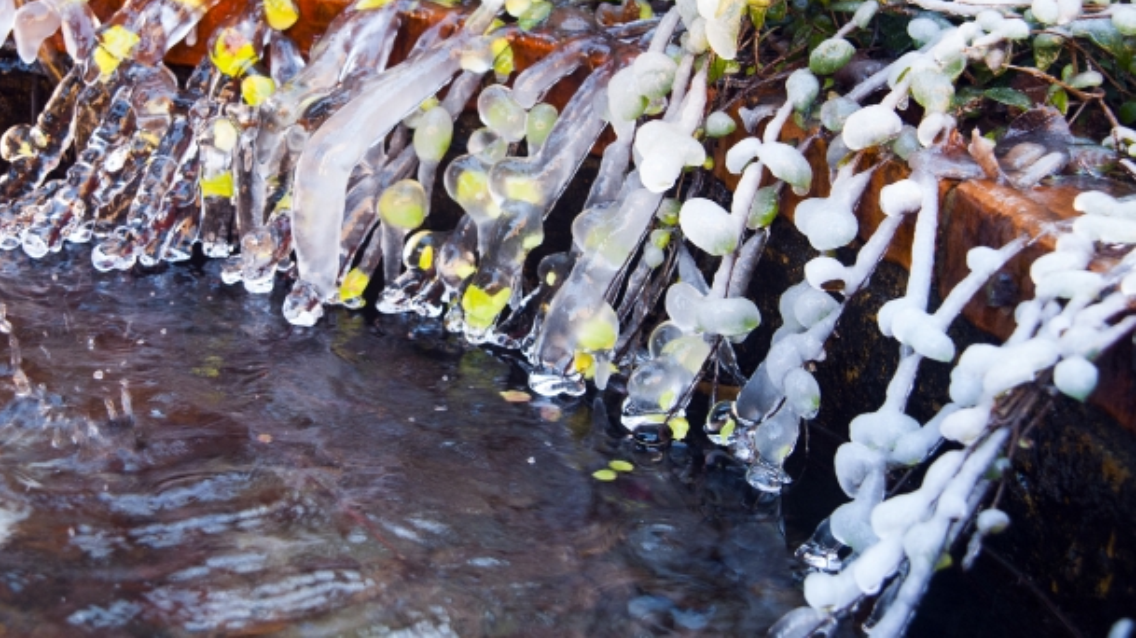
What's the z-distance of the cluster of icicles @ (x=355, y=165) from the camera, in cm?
Close to 122.6 cm.

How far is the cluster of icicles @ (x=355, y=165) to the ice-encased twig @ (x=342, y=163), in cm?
Somewhere around 3.8 cm.

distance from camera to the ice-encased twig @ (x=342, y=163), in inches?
46.8 in or so.

